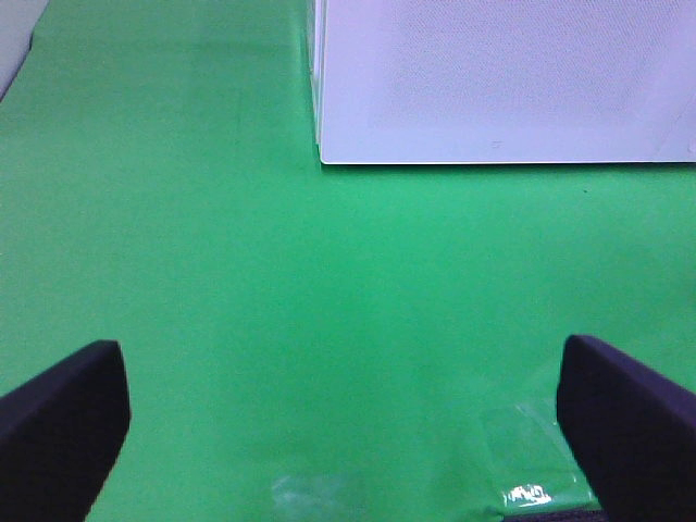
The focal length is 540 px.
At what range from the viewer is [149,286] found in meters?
0.42

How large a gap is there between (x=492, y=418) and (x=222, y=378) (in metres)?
0.18

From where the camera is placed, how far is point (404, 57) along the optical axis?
0.42m

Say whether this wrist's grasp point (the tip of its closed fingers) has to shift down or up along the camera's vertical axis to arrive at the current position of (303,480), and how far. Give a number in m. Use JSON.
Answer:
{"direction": "down", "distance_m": 0.116}

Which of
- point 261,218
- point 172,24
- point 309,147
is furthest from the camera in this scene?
point 172,24

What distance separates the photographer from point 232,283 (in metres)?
0.42

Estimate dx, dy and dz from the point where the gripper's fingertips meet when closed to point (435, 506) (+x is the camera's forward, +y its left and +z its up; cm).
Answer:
(20.3, -5.4, -12.9)

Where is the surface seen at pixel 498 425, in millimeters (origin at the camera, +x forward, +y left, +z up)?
(359, -101, -125)

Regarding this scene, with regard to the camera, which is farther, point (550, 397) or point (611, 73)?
point (611, 73)

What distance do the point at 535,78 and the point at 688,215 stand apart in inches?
7.92

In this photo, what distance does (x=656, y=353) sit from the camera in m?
0.40

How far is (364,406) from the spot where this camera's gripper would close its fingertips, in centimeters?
25.5

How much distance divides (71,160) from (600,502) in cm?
51.8

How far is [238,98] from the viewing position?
584mm

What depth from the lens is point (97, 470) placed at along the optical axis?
10.7 centimetres

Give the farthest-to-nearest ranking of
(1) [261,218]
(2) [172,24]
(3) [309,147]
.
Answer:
1. (2) [172,24]
2. (3) [309,147]
3. (1) [261,218]

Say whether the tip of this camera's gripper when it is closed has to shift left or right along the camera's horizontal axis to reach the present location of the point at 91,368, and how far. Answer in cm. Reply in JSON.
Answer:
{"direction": "left", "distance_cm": 4.9}

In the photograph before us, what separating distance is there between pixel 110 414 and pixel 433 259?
1.180ft

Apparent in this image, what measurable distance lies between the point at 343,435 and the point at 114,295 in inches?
7.95

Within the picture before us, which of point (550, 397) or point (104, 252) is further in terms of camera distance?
point (104, 252)

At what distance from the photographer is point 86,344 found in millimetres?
380

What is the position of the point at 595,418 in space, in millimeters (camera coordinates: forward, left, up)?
(107, -49, -36)

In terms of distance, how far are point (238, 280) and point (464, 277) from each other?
18.3 centimetres

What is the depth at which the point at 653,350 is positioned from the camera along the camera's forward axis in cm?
40.4

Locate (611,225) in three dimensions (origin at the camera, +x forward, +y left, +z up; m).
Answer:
(0.486, -0.239, 0.010)

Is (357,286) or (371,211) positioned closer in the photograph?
(357,286)

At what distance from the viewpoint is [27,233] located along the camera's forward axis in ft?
1.46
